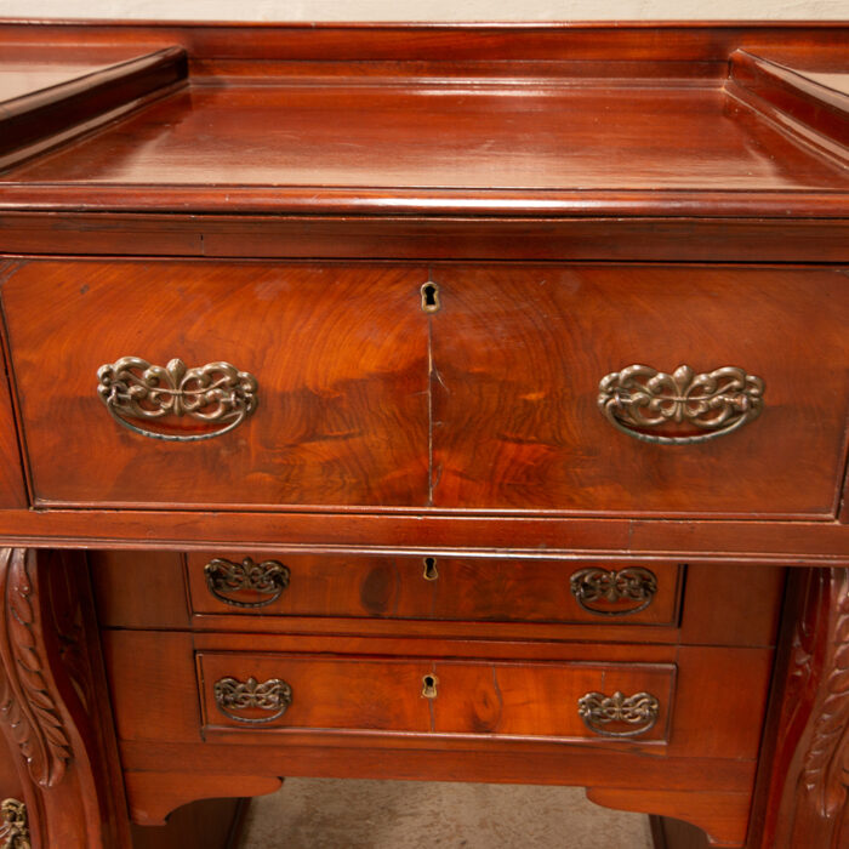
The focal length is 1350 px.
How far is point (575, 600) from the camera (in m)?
1.20
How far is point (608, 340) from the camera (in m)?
1.00
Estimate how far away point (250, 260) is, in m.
0.99
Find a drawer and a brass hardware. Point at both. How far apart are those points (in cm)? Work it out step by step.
Drawer: pixel (433, 387), depth ≈ 102.0 cm
Brass hardware: pixel (679, 402), depth ≈ 100.9 cm
Gap in the image plane ≈ 18.5 cm
Depth gap = 102.0 - 100.9 = 1.1 cm
Total distance = sqrt(gap in the image plane^2 + depth gap^2) = sqrt(18.5^2 + 1.1^2) = 18.5 cm
